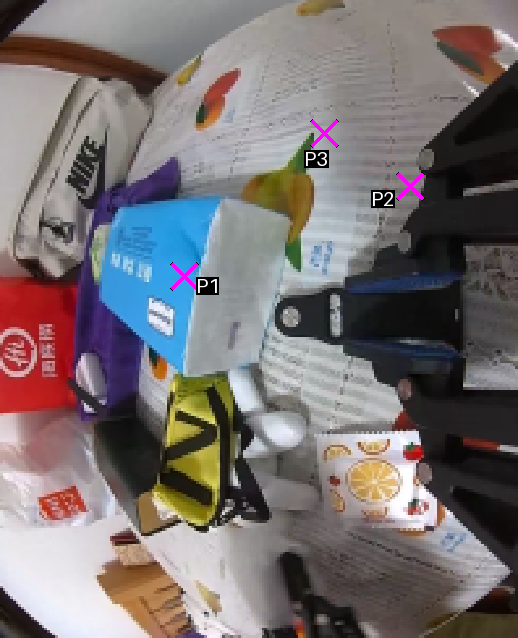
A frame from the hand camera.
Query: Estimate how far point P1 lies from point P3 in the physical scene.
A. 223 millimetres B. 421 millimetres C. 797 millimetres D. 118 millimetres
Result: D
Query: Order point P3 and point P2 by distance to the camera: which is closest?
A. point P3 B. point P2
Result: B
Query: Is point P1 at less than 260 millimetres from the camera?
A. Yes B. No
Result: A
